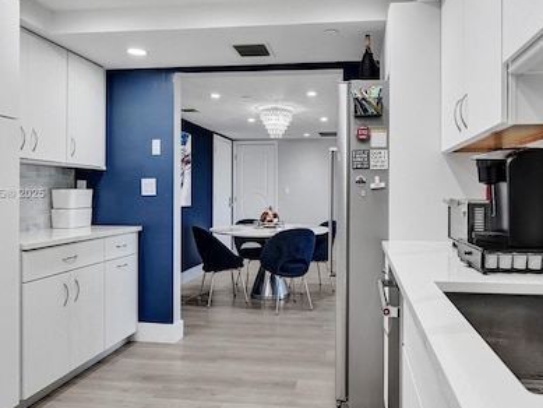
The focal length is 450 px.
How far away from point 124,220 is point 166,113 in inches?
37.4

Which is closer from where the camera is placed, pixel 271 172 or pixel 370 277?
pixel 370 277

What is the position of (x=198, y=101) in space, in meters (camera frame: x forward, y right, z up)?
(5.47, -0.85, 1.24)

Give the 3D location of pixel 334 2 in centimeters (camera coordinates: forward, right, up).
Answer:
(268, 39, 123)

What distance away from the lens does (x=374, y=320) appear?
2.46 meters

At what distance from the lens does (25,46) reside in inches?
118

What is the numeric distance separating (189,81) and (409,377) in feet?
12.9

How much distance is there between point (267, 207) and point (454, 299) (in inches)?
303

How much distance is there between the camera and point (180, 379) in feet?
9.79

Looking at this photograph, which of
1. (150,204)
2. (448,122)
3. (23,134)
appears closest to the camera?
(448,122)

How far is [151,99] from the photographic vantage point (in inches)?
149

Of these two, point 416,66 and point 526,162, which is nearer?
point 526,162

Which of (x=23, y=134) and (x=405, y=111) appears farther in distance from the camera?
(x=23, y=134)

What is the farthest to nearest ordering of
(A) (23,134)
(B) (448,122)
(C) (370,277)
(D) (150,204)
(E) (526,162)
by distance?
(D) (150,204), (A) (23,134), (C) (370,277), (B) (448,122), (E) (526,162)

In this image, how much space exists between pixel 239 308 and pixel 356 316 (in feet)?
8.15

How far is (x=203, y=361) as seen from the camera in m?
3.30

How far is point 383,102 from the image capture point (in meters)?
2.42

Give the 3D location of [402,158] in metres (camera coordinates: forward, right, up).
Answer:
(2.32, 0.70, 0.24)

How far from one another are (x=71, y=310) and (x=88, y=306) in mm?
179

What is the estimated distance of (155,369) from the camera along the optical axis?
318cm

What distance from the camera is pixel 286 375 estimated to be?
3002 millimetres

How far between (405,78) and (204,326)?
2.87 m

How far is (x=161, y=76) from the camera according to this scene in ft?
12.4
